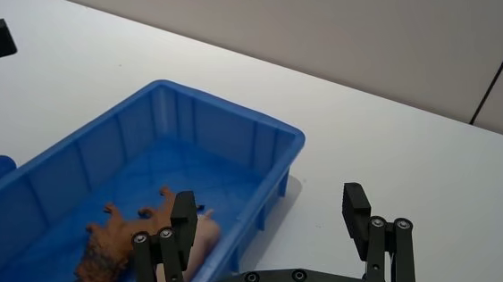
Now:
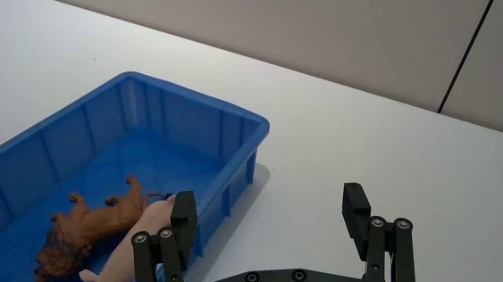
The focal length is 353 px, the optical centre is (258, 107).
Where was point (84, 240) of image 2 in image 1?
[121, 254]
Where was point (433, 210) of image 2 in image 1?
[472, 227]
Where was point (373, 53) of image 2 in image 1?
[404, 63]
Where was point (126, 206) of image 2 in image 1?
[161, 219]
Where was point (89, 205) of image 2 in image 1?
[124, 217]
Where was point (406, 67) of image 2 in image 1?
[438, 77]
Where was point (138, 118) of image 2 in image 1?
[168, 126]
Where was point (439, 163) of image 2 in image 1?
[475, 178]
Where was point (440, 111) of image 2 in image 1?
[472, 122]
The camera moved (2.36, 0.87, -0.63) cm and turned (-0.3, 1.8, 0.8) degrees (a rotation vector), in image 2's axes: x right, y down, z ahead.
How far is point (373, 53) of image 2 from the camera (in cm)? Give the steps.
In image 1: (404, 63)
Lens distortion: small
Corrected for the turn = (404, 63) rotated by (0.3, -1.8, -0.8) degrees = (391, 60)
Parallax in x = 391 - 373 = 18 px
Pixels from centre = 391 - 258 = 133 px
Depth = (focal length * move right - pixels from centre * move ahead) / parallax = (353 * 2.36 - 133 * (-0.63)) / 18 = (833.08 - (-83.79)) / 18 = 916.87 / 18 = 50.9 cm
